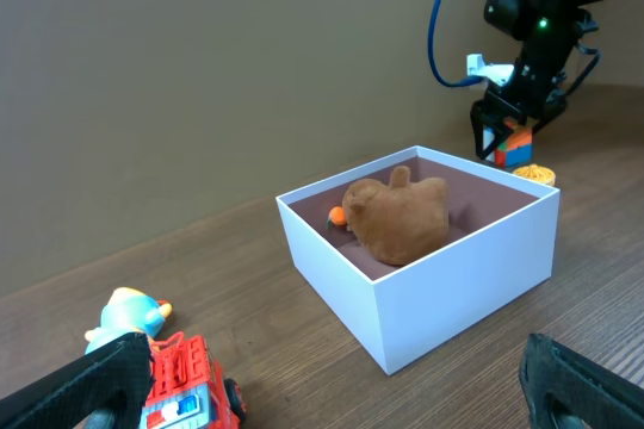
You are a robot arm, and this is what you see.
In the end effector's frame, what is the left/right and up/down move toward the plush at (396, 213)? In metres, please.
Shift 0.060 metres to the right and 0.098 metres down.

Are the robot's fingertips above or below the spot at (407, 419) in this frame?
In the frame, the robot's fingertips are above the spot at (407, 419).

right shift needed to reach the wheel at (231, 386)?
no

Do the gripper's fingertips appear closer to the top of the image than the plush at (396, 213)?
No.

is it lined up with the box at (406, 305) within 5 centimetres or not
no

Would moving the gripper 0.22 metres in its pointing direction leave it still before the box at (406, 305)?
no

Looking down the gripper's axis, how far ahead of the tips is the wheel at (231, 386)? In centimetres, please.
The wheel at (231, 386): 12.4 centimetres.

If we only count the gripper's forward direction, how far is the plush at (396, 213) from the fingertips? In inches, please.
The plush at (396, 213): 11.1 inches.

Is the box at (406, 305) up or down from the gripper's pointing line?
To aim directly at the box at (406, 305), the end effector must shift, in its own frame, down.

